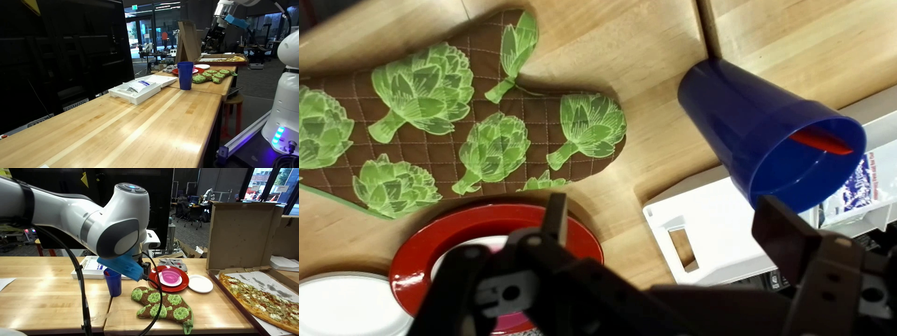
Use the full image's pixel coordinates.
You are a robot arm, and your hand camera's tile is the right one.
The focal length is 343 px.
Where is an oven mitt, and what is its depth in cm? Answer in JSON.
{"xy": [486, 121], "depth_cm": 29.7}
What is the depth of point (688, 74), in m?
0.341
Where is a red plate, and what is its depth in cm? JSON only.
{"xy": [413, 261], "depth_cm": 38.7}
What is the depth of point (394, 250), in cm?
39.7
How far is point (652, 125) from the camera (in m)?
0.373
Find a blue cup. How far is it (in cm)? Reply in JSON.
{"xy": [759, 126], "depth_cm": 24.0}
